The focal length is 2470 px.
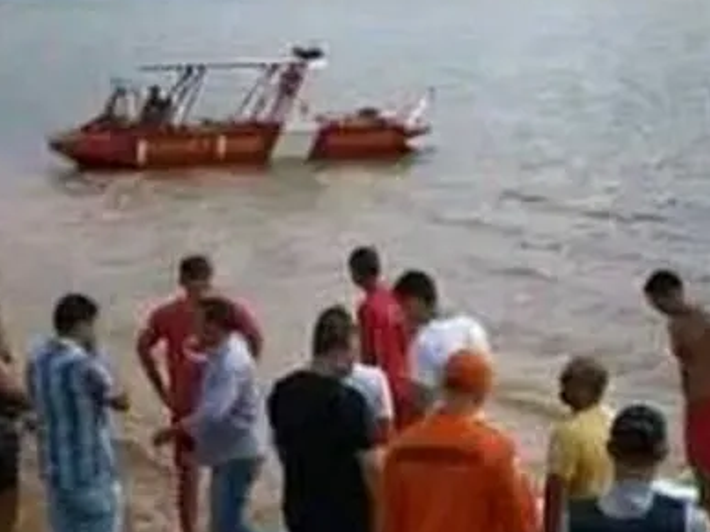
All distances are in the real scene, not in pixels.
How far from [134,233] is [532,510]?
108 feet

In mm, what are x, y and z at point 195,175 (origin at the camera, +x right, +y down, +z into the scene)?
(-3202, -1822, 49740)

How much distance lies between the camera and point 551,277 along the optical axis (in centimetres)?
3302

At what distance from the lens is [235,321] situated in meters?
11.9

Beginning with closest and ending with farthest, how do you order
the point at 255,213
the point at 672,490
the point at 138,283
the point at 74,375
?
1. the point at 672,490
2. the point at 74,375
3. the point at 138,283
4. the point at 255,213

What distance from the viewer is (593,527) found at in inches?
287

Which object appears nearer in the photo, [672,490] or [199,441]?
[672,490]

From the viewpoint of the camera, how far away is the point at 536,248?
37.3 m

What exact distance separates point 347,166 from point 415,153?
423 centimetres

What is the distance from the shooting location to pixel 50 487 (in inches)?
442

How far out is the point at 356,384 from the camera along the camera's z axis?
33.0ft

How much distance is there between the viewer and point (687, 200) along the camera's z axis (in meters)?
44.0

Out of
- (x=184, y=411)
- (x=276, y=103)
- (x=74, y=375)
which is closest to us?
(x=74, y=375)

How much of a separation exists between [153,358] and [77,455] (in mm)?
2375

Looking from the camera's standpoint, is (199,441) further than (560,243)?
No

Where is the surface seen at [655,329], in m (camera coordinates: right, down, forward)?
(3.31, 0.70, 27.09)

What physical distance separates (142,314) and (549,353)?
20.3 feet

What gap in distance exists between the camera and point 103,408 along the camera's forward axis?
10.9m

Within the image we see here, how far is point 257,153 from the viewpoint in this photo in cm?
5033

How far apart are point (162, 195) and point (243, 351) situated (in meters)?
34.8

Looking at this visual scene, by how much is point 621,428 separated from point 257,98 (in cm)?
5283

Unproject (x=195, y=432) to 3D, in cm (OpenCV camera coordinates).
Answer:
(-76, 79, 1173)

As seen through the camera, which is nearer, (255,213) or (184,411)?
(184,411)
